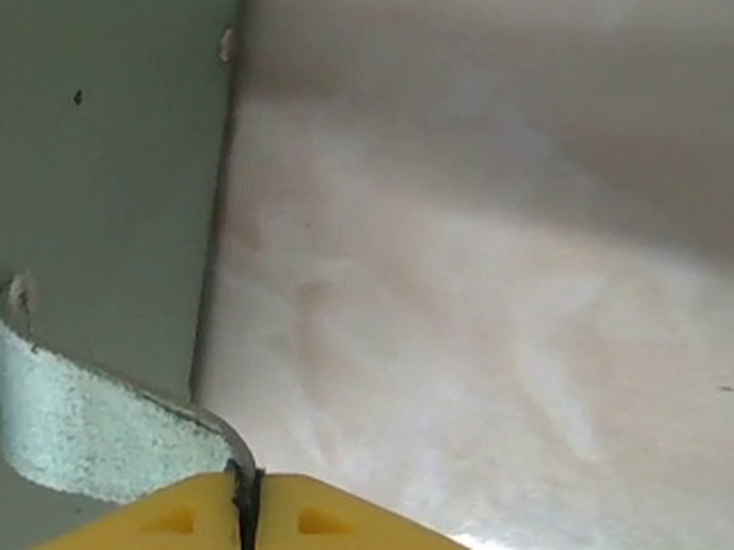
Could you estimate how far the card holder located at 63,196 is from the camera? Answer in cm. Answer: 12.2 centimeters
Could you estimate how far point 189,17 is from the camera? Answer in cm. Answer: 14.0 centimeters
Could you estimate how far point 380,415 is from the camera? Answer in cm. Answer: 15.6 centimeters
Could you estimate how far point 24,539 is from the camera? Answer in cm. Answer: 13.1 centimeters
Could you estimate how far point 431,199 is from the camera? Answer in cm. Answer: 14.2 centimeters
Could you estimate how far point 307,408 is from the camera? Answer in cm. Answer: 16.8 centimeters
